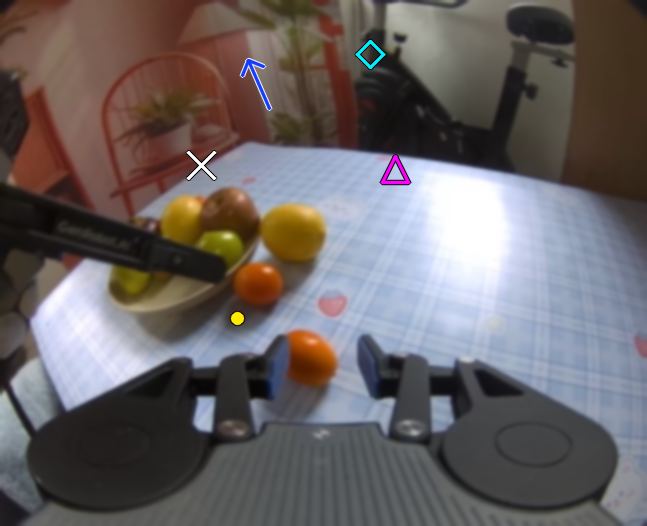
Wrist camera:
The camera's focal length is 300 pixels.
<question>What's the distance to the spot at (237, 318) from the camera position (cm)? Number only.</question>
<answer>26.1</answer>
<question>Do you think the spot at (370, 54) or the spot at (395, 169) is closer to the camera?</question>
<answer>spot at (395, 169)</answer>
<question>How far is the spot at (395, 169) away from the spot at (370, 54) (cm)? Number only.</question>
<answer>89.4</answer>
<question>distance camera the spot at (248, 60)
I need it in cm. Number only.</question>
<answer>79.4</answer>
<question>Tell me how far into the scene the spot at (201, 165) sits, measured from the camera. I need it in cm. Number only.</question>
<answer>90.0</answer>
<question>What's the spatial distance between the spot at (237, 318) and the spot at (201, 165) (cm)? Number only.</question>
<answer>81.2</answer>
